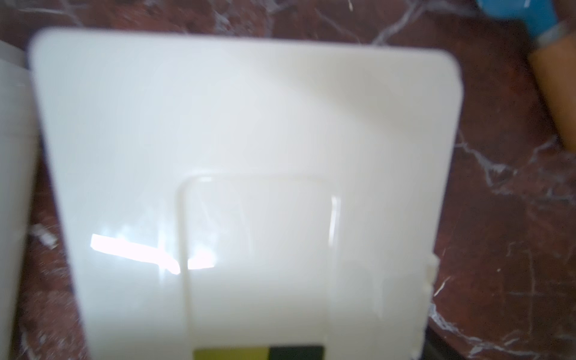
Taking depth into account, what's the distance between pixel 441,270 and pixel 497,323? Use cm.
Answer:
6.1 centimetres
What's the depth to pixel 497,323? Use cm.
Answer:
17.0 centimetres
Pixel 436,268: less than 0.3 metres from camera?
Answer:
Yep
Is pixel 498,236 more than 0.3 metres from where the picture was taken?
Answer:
Nope
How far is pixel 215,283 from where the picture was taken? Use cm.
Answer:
12.3 centimetres
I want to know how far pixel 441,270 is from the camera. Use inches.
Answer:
6.8 inches
